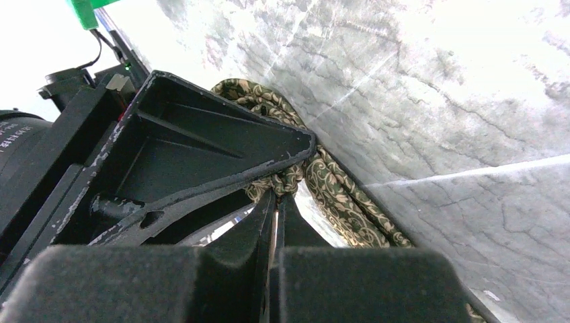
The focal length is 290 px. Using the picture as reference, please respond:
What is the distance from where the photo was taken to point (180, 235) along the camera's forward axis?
145 millimetres

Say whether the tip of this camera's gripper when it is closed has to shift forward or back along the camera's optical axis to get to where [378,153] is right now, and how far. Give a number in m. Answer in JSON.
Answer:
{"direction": "back", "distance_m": 0.033}

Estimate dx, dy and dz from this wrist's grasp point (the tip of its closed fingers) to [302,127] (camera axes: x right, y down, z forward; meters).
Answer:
(0.012, -0.035, 0.001)

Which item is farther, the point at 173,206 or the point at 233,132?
the point at 233,132

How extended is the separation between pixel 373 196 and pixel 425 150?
0.140 feet

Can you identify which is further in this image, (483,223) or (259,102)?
(259,102)

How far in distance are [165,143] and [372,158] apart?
3.62 inches

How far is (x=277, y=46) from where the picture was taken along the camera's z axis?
13.7cm

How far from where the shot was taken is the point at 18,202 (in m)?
0.097

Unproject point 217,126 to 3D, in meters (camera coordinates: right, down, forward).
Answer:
(-0.035, -0.016, 0.140)

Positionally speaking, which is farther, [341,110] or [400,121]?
[341,110]

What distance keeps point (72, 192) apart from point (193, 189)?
1.62 inches

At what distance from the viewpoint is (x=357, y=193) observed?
0.135 meters

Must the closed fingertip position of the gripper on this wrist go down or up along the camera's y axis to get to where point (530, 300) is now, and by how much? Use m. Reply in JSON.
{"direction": "down", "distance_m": 0.026}

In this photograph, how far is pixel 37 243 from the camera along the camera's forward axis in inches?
3.64

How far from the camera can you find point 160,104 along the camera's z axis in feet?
0.448

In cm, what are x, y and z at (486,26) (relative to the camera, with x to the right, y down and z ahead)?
(4.5, -3.0, 6.5)

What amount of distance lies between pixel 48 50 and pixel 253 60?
2.478ft

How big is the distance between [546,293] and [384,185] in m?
0.060

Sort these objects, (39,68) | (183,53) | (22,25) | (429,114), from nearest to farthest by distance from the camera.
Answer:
1. (429,114)
2. (183,53)
3. (22,25)
4. (39,68)

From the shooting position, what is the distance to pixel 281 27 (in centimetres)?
12.7

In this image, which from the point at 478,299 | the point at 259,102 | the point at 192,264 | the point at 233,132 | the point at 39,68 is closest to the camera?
the point at 192,264

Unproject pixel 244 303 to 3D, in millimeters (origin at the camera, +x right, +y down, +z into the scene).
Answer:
(-9, 27, 55)

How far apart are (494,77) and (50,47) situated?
874mm

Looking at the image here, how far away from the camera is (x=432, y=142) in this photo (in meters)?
0.093

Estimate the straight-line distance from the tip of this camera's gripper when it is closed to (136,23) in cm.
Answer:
34.0

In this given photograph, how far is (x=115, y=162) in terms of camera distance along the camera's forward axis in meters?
0.115
